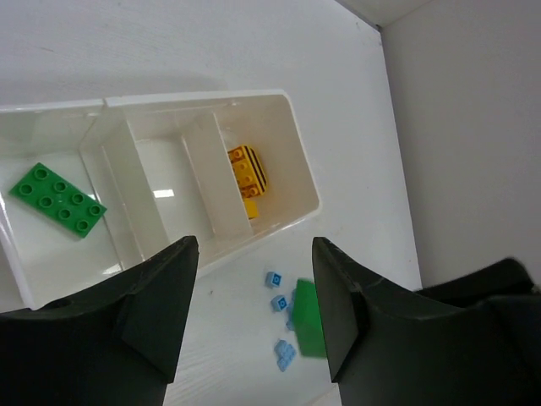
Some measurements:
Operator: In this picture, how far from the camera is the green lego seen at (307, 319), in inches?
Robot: Depth: 17.8 inches.
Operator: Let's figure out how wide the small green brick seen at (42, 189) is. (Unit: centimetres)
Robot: Approximately 3.1 centimetres.
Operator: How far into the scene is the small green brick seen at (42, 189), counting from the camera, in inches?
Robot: Around 10.2 inches.
